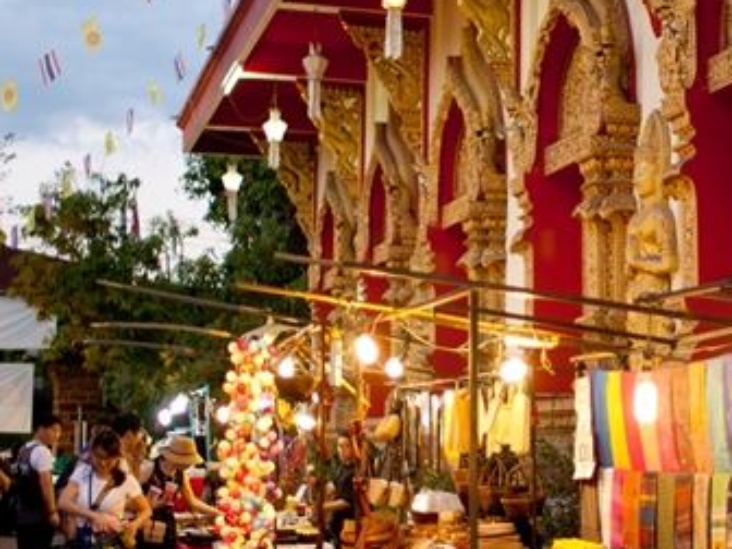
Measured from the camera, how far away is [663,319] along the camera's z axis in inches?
358

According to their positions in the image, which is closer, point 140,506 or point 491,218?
point 140,506

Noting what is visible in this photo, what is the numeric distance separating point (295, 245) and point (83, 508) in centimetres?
1328

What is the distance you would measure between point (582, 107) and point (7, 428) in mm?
17362

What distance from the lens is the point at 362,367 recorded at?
1098 centimetres

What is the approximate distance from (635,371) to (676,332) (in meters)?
0.48

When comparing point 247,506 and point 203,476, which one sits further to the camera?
point 203,476

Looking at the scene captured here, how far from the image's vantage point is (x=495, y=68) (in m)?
12.0

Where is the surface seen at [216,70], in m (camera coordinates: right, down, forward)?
(-1.74, -2.43, 17.83)

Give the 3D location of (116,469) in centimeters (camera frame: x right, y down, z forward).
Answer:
(-163, 130, 991)

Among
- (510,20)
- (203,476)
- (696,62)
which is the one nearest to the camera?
(696,62)

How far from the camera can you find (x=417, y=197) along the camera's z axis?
50.5ft

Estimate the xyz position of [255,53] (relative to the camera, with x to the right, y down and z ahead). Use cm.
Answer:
(-120, -249, 1675)

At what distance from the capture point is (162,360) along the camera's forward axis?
2384cm

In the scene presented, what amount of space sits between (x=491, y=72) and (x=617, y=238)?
10.5 feet

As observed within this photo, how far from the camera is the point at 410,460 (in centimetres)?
1268

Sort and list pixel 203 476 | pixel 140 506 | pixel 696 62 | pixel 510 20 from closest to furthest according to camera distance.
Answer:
pixel 696 62, pixel 140 506, pixel 510 20, pixel 203 476

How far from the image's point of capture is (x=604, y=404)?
860cm

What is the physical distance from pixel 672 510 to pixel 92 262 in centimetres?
1398

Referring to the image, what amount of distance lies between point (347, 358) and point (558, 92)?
4.37 metres

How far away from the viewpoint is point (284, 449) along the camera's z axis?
15.3 m

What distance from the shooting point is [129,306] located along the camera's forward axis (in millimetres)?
20956
